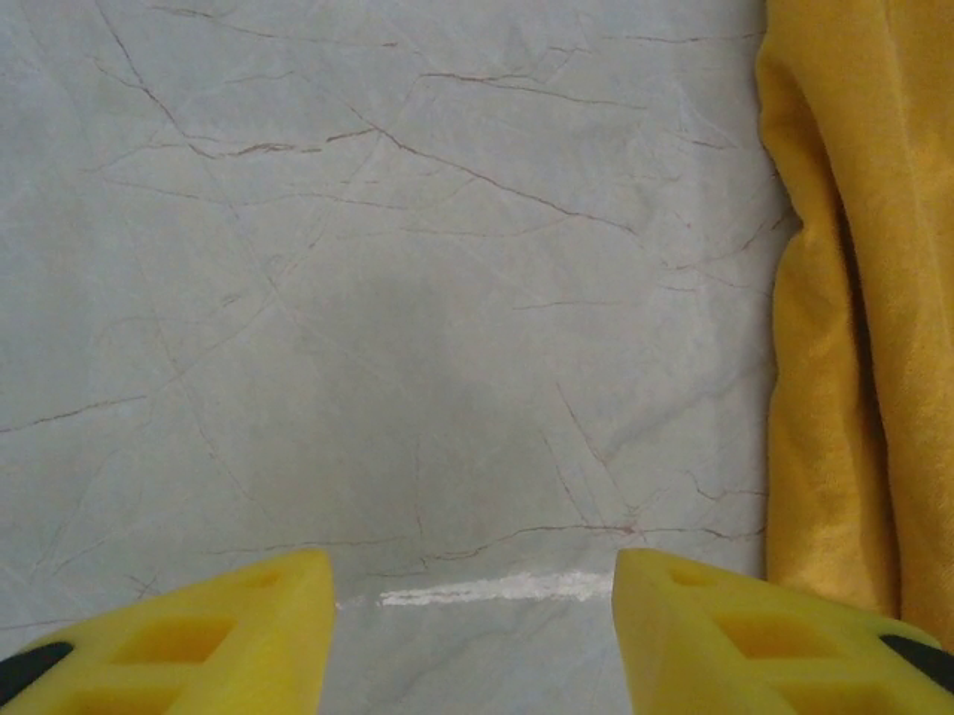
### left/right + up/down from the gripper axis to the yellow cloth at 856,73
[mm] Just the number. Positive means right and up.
78, 73

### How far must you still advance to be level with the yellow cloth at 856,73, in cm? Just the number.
6.3

